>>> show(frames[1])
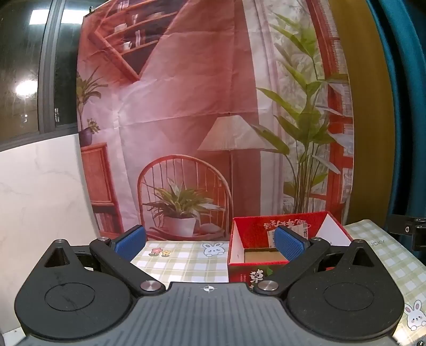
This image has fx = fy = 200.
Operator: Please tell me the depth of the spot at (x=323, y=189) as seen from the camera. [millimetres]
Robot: 703 mm.
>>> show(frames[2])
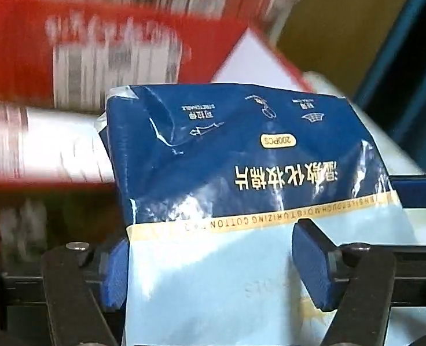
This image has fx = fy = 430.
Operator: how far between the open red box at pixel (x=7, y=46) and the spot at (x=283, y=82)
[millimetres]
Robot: 257 mm.
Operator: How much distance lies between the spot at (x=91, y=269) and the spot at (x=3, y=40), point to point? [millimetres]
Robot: 324 mm.
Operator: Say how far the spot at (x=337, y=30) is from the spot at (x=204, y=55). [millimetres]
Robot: 414 mm.
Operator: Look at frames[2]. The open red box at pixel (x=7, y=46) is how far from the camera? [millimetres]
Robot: 347 mm.
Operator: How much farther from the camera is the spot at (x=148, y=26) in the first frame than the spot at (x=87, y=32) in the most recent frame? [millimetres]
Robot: 251 mm.
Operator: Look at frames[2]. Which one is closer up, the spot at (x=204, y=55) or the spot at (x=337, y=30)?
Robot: The spot at (x=204, y=55).
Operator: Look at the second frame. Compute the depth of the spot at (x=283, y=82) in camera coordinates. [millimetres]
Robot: 390 mm.
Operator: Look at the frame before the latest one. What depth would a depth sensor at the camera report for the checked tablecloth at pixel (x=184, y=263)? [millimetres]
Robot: 587 mm.
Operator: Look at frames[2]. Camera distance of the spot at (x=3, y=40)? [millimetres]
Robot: 341 mm.
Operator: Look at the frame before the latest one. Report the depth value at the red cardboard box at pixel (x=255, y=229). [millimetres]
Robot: 586 mm.
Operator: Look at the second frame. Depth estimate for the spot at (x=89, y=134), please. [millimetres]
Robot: 357 mm.
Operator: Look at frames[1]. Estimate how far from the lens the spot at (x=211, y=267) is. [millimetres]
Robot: 562 mm.
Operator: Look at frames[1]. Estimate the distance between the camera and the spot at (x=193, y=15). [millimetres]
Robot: 588 mm.
